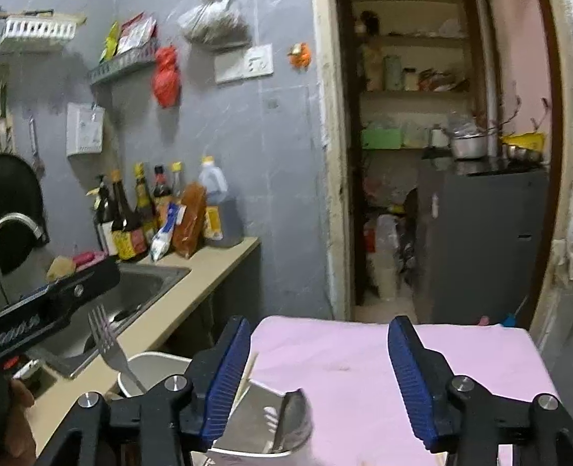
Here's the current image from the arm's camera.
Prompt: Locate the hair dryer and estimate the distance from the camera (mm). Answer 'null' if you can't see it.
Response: null

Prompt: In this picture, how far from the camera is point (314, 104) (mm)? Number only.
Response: 752

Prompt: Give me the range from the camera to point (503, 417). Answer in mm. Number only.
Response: 57

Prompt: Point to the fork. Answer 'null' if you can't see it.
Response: (110, 351)

